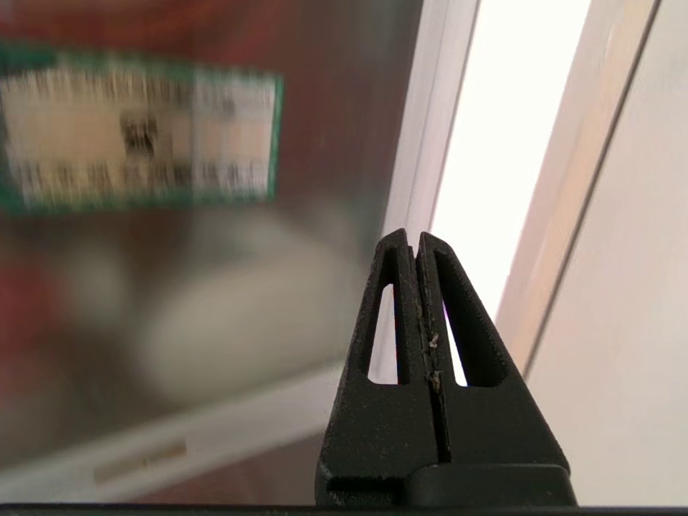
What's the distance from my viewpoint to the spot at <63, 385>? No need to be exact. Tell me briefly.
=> 0.43 m from the camera.
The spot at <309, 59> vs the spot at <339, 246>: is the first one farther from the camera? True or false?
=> False
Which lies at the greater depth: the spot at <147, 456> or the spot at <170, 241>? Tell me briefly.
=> The spot at <147, 456>, I'd say.
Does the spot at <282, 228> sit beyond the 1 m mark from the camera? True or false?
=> False
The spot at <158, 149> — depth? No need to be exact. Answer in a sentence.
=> I'd estimate 0.39 m.
